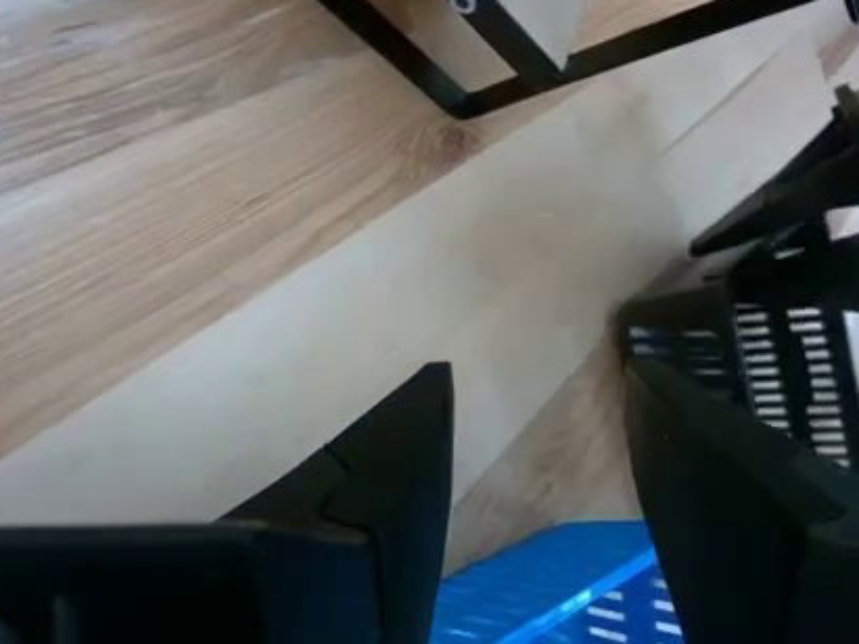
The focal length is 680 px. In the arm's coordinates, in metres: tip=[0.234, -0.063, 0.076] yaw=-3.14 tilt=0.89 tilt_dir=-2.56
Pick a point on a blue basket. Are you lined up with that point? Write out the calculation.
Blue basket: pixel (569, 588)
Going straight down, the gripper lands at: (270, 373)
Error right in the picture ≈ 0.055 m
Error up in the picture ≈ -0.054 m
Picture right, in the arm's axes = (cos(yaw), sin(yaw)) = (cos(-3.14), sin(-3.14)) = (-1.000, -0.002)
Picture up, in the arm's axes = (-sin(yaw), cos(yaw)) = (0.002, -1.000)
Move = error right · picture right + error up · picture up = 0.055 · (-1.000, -0.002) + (-0.054) · (0.002, -1.000) = (-0.055, 0.054) m
Goal = tip + move = (0.234, -0.063) + (-0.055, 0.054) = (0.179, -0.009) m
Distance to move = √((-0.055)² + 0.054²) = 0.077 m
Lined up (within 0.02 m)? 0.077 ≥ 0.02, so no
